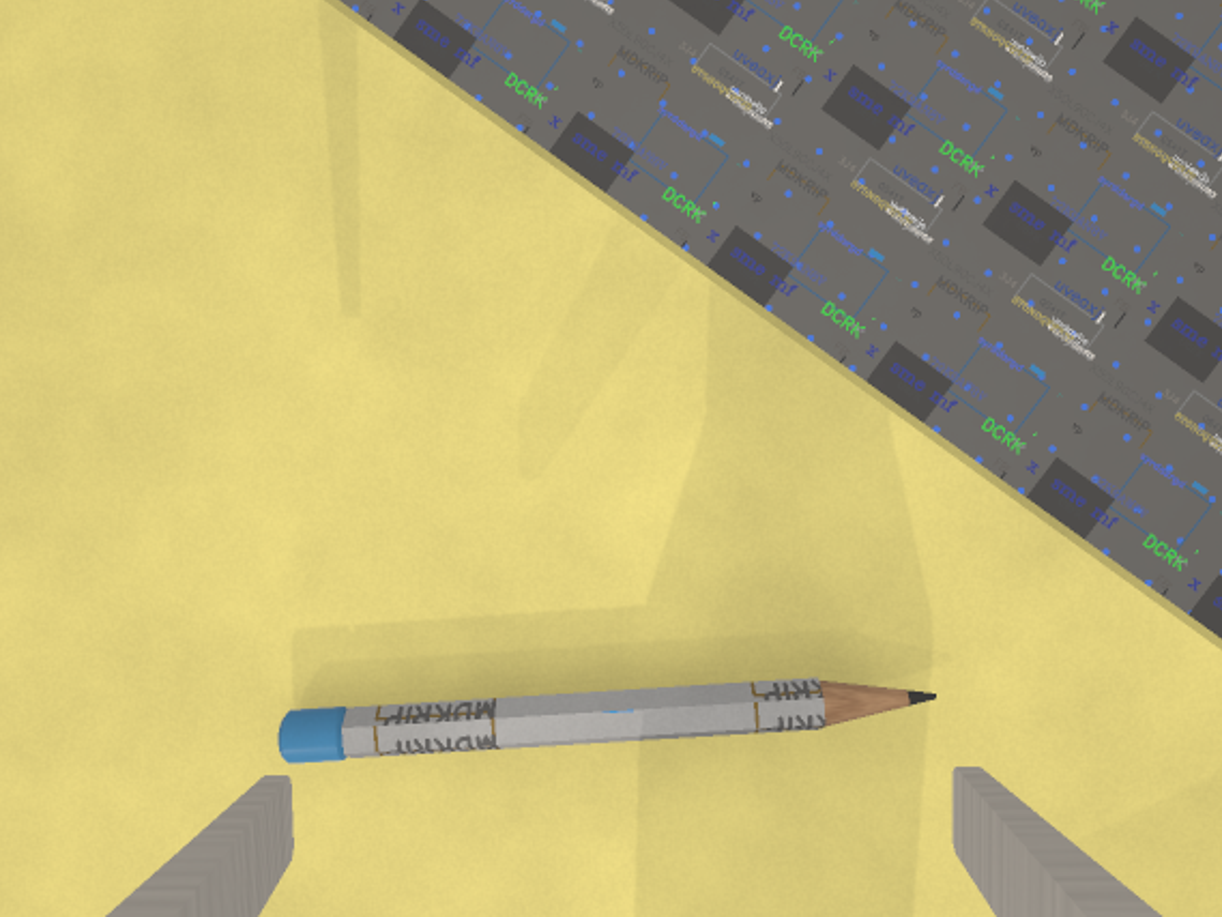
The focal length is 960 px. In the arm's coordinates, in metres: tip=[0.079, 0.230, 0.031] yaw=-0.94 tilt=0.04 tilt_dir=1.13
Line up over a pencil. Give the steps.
Pencil: at (580, 718)
Going straight down, the gripper lands at: (622, 730)
Gap right in the image ≈ -0.008 m
Gap up in the image ≈ 0.003 m
Image right, in the arm's axes = (cos(yaw), sin(yaw)) = (cos(-0.94), sin(-0.94)) = (0.590, -0.808)
Image up, in the arm's axes = (-sin(yaw), cos(yaw)) = (0.808, 0.590)
Move = gap right × image right + gap up × image up = -0.008 × (0.590, -0.808) + 0.003 × (0.808, 0.590) = (-0.002, 0.008) m
Goal = tip + move = (0.079, 0.230) + (-0.002, 0.008) = (0.077, 0.238) m
Distance to move = √((-0.002)² + 0.008²) = 0.008 m
Lined up before the move (within 0.02 m)? 0.008 < 0.02, so yes
